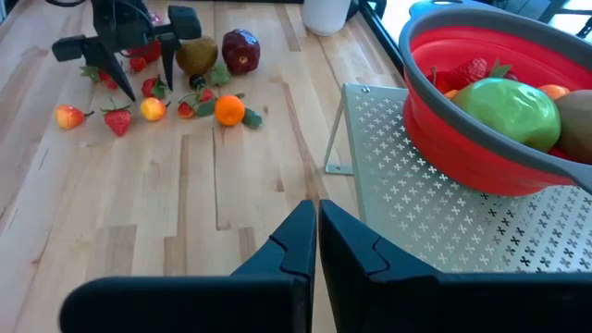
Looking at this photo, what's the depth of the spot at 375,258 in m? 0.064 meters
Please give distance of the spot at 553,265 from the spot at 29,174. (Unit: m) 0.531 meters
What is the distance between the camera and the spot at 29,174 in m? 0.361 meters
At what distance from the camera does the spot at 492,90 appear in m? 0.220 meters
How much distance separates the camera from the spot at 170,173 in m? 0.386 meters
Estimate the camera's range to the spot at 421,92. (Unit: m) 0.208 meters
